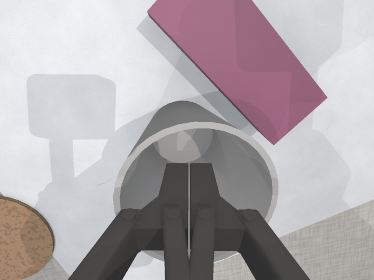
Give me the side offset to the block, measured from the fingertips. 0.033 meters right, more or less.
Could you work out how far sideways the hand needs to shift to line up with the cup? I'd say 0.026 meters right.
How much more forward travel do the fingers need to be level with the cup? Close to 0.063 meters.
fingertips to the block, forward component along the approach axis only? About 0.078 meters along the axis.
